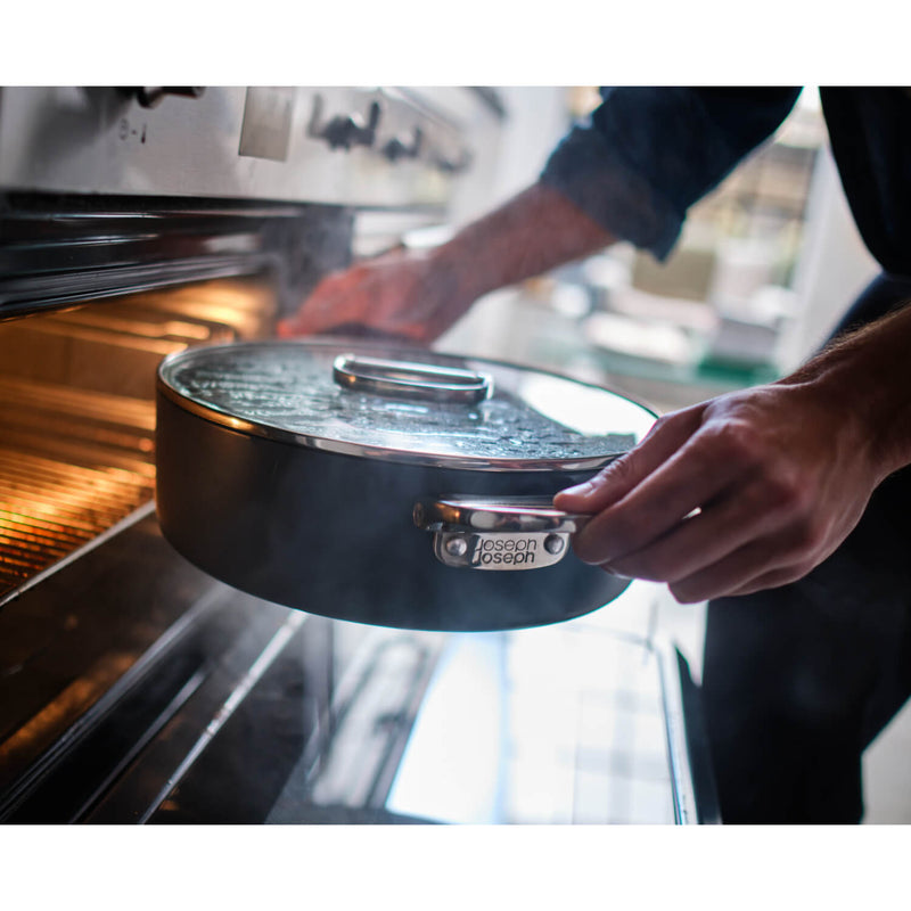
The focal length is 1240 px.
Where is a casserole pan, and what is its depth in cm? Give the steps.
Location: (385, 479)
Opposite edges: (156, 449), (583, 517)
Apparent span = sqrt((583 - 156)^2 + (517 - 449)^2) = 432 px
Actual span: about 23.3 cm
Depth = focal length * actual span / apparent span = 1240 * 23.3 / 432 = 66.9 cm
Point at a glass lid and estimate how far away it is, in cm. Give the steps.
Location: (404, 404)
Opposite edges: (158, 377), (643, 432)
Apparent span = sqrt((643 - 158)^2 + (432 - 377)^2) = 488 px
Actual span: about 30.1 cm
Depth = focal length * actual span / apparent span = 1240 * 30.1 / 488 = 76.5 cm
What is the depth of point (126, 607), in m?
0.836
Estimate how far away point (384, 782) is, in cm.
77.6
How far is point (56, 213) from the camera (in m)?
0.631
